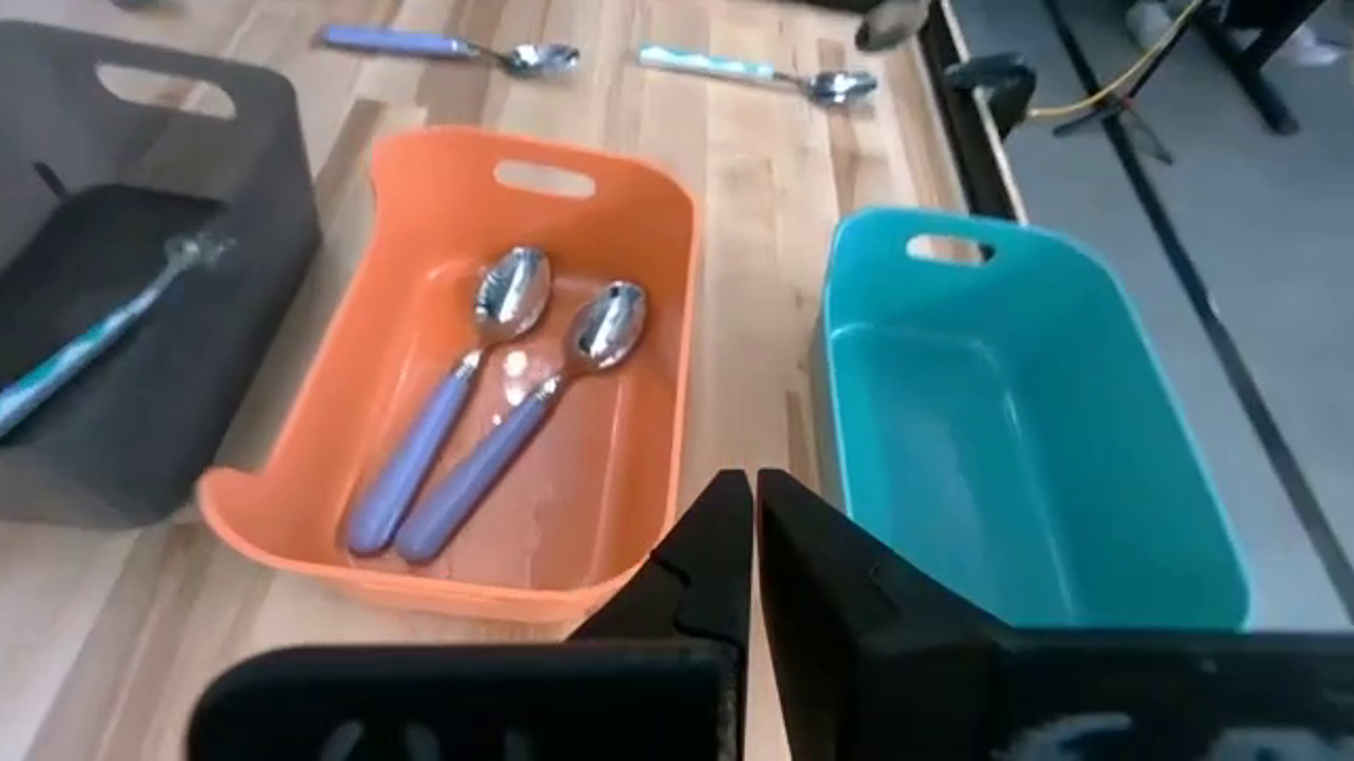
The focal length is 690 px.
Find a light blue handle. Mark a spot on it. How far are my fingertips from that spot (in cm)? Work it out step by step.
Where the fingertips would meet: pixel (757, 499), depth ≈ 10.9 cm
Light blue handle: pixel (445, 508), depth ≈ 28.3 cm
Forward = object depth − fingertip depth = 28.3 − 10.9 = 17.4 cm
Right of the fingertips ≈ -11.2 cm
Down from the fingertips ≈ 3.3 cm
Total distance = √(forward² + right² + down²) = √(17.4² + (-11.2)² + 3.3²) = 21.0 cm
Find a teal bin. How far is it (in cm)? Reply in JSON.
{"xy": [1018, 472], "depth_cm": 35.2}
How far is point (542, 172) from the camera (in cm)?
34.3
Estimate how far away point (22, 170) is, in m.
0.318
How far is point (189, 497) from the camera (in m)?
0.276
